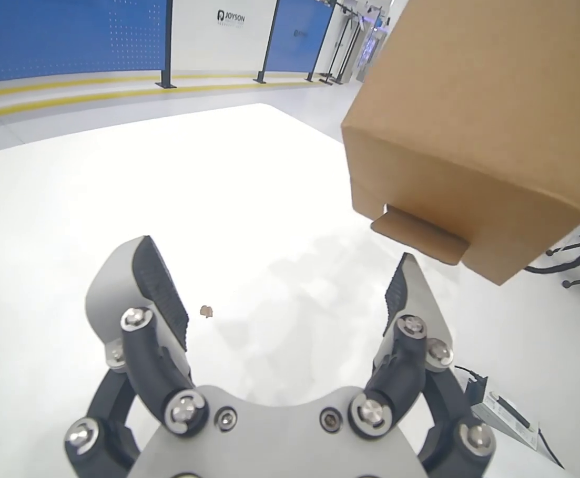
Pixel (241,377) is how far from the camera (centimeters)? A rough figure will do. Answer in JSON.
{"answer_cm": 20}

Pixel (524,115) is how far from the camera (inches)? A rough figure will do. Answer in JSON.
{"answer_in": 3}

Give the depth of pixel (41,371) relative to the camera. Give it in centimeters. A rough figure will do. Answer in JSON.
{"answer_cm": 16}

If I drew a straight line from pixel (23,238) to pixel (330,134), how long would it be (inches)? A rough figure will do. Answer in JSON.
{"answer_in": 111}

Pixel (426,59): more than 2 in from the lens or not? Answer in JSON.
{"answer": true}

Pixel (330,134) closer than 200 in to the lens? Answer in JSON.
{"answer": true}

